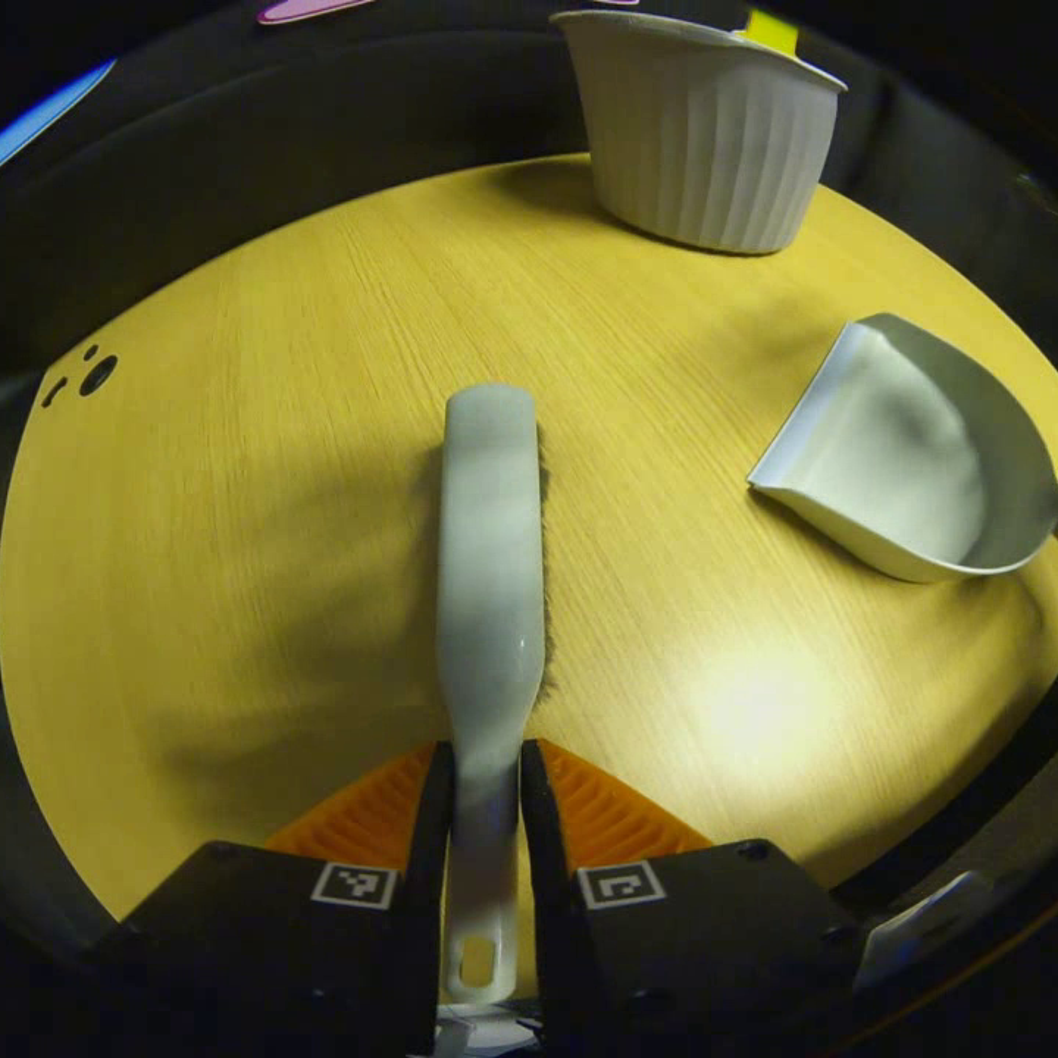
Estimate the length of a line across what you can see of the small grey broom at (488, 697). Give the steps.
Real size ≈ 2.7 cm
Endpoints: (443, 697), (537, 697)
Size in the image = 537 - 443 = 94 px
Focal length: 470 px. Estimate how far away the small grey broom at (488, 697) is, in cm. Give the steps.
Depth = focal length * real size / size in the image = 470 * 2.7 / 94 = 13.5 cm
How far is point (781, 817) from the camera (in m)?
0.141
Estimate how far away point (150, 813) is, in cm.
17.9
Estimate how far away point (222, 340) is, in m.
0.303
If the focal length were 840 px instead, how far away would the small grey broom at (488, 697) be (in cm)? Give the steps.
Depth = focal length * real size / size in the image = 840 * 2.7 / 94 = 24.1 cm
